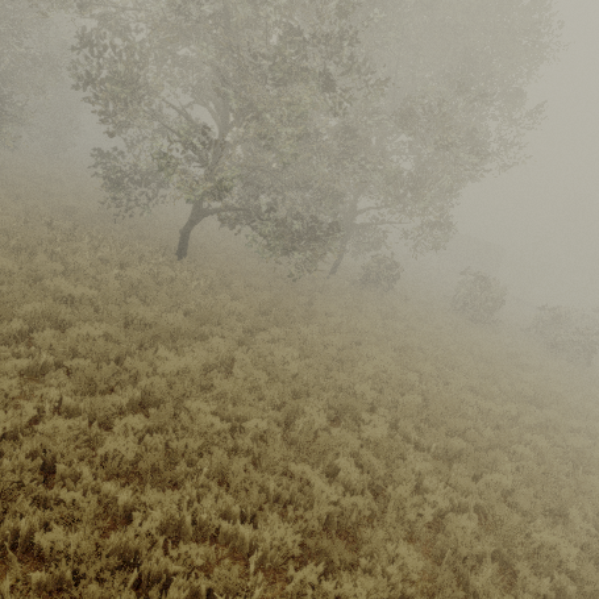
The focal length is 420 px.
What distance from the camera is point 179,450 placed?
665 centimetres

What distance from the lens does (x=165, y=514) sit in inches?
217

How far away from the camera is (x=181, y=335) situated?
1095cm

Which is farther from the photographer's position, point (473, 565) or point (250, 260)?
point (250, 260)

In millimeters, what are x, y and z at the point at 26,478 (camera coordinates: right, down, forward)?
(-3383, 2222, 5492)

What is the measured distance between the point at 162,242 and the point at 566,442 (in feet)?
53.1

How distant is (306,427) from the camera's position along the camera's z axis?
835 centimetres

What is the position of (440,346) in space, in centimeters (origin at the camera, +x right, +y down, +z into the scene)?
(581, 193, 1713)

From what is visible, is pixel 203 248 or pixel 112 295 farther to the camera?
pixel 203 248

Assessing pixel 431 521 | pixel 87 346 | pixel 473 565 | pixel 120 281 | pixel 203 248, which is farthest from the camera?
pixel 203 248

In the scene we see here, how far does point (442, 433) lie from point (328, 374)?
3.42 meters

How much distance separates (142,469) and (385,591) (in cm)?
351

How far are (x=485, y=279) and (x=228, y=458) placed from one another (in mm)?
22167

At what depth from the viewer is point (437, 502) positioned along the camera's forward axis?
24.8 feet

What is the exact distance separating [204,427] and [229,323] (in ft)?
18.2

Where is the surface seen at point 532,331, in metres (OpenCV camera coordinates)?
(15.46, 2.08, 27.30)

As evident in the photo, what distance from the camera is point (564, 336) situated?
22.9m

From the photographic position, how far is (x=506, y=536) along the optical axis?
689 centimetres

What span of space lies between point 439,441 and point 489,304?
1693 cm

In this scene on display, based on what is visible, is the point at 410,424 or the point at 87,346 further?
the point at 410,424

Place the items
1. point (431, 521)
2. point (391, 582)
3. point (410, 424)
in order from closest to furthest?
1. point (391, 582)
2. point (431, 521)
3. point (410, 424)

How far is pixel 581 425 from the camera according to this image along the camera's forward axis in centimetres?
1294

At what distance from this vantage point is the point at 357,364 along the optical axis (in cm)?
1242
